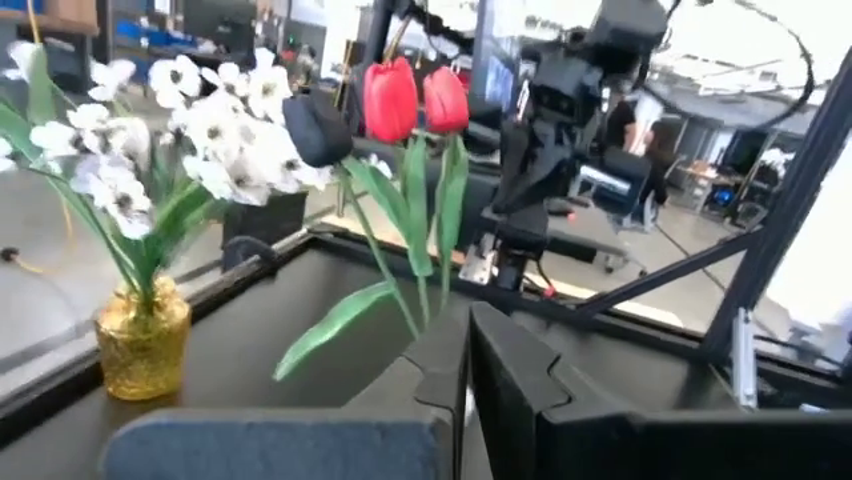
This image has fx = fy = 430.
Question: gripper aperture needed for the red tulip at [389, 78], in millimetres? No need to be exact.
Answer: 33 mm

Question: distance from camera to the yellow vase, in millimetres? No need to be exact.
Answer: 363 mm

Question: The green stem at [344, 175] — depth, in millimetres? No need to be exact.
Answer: 276 mm

